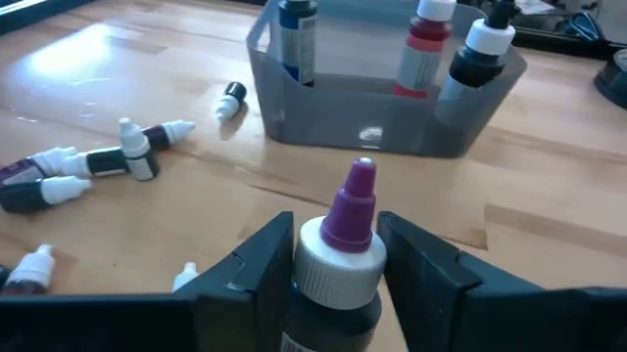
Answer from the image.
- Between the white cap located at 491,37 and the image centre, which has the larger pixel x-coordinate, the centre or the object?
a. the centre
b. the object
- b. the object
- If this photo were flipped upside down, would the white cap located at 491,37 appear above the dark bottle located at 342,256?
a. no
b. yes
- a. no
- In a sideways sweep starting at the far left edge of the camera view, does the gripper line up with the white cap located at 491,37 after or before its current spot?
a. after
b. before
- a. after
